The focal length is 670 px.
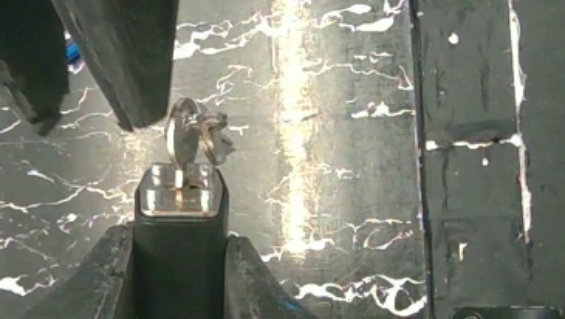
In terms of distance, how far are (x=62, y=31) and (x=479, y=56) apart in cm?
40.2

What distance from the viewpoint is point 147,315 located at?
0.419ft

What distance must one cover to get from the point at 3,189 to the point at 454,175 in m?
0.38

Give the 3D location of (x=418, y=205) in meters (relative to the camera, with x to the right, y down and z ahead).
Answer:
(0.094, 0.032, 0.490)

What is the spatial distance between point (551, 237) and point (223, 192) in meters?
0.39

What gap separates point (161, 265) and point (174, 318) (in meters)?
0.01

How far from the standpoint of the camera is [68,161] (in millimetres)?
558

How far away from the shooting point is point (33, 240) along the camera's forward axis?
21.95 inches

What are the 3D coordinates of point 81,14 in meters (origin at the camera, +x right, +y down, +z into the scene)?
(-0.031, -0.022, 0.101)

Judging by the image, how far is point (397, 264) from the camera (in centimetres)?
48.9

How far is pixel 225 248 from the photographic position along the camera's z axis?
128mm

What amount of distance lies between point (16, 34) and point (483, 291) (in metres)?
0.41

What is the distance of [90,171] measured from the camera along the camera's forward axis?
552 millimetres

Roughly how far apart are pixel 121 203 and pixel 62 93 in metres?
0.41

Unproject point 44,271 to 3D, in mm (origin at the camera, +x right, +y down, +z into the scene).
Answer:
(-204, 96, 551)

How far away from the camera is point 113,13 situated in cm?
10.2

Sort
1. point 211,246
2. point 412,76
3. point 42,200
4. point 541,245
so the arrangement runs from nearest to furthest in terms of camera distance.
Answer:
point 211,246 → point 541,245 → point 412,76 → point 42,200

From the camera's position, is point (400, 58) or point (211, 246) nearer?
point (211, 246)

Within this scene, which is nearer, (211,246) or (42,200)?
(211,246)

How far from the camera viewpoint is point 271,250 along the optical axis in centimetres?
51.0

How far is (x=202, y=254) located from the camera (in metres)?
0.12

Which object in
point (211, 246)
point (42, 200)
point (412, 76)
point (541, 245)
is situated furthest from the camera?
point (42, 200)

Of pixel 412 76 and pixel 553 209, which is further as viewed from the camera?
pixel 412 76
